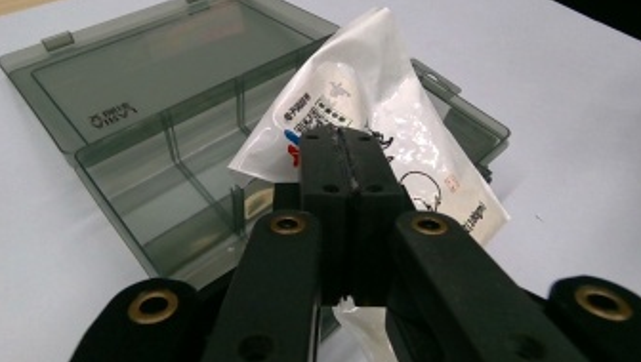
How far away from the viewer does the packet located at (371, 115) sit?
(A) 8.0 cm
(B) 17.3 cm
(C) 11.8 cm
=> (C)
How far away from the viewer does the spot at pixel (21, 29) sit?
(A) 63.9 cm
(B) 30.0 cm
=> (B)
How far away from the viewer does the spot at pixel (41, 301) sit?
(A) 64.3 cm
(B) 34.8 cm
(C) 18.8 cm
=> (C)
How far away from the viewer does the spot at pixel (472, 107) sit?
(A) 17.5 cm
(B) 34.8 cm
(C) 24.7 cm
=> (C)
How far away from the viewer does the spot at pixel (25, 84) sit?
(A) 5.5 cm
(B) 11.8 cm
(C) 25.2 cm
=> (C)
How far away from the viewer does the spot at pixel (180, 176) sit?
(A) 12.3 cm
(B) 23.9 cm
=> (B)
